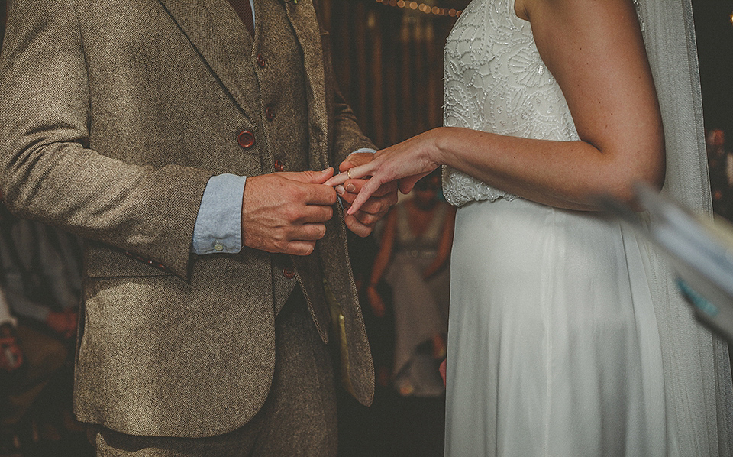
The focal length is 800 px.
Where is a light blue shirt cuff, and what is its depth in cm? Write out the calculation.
Position in the image: (220, 216)
Edge pixels: (211, 253), (230, 173)
Size in pixels = √((230 − 211)² + (253 − 173)²) = 82 px
Actual size ≈ 8.7 cm
Distance from the camera = focal length × actual size / size in pixels = 800 × 8.7 / 82 = 84.9 cm
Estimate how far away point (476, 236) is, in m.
0.936
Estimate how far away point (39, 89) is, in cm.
83.4
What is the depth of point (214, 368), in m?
0.899
